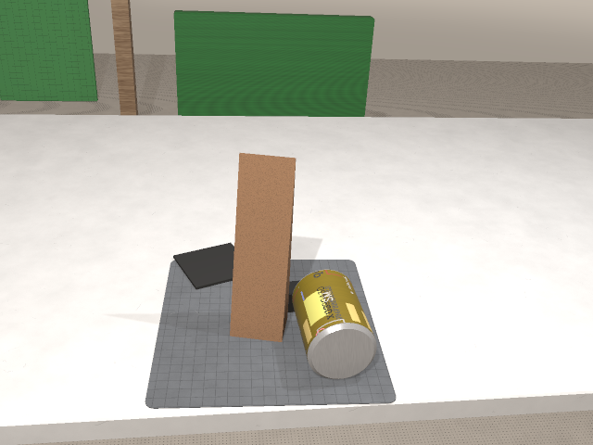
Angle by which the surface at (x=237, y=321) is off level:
77°
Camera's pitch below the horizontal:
28°
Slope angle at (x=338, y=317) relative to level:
7°
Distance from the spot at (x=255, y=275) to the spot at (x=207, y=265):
0.165 m
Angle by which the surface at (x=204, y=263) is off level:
0°
